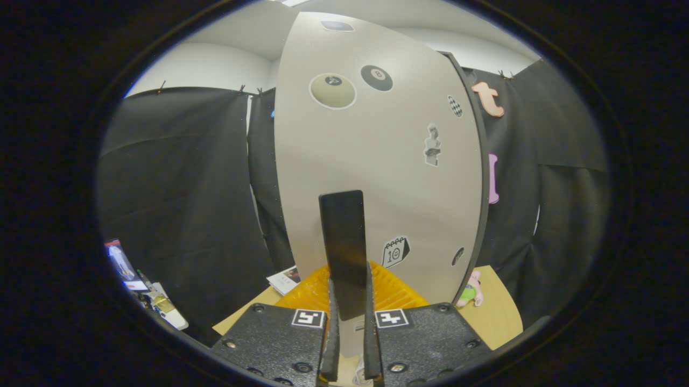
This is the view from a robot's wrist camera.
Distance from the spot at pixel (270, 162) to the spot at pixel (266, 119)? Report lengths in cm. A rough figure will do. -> About 38cm.
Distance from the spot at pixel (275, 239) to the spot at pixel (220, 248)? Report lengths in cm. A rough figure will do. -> About 40cm.
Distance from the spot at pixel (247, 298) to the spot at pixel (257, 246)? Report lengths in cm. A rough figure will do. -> About 48cm.
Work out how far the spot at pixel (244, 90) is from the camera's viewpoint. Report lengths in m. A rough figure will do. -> About 0.90m.
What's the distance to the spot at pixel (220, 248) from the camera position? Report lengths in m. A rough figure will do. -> About 0.85m.
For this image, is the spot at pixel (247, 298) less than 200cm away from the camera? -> Yes.
